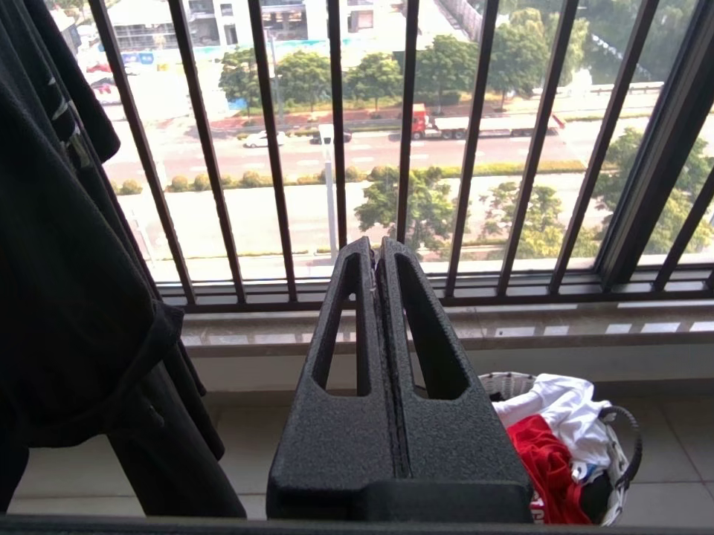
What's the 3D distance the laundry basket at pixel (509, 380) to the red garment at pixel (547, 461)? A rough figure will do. roughly 22 centimetres
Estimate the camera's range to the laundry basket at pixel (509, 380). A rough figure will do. roughly 100 centimetres
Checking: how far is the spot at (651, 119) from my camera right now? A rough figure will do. roughly 96 centimetres
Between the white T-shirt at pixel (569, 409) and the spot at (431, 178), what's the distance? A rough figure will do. roughly 51 centimetres
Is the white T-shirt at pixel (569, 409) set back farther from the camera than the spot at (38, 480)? nope
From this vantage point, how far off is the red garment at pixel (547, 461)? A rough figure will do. roughly 79 centimetres
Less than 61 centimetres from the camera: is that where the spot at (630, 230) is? nope
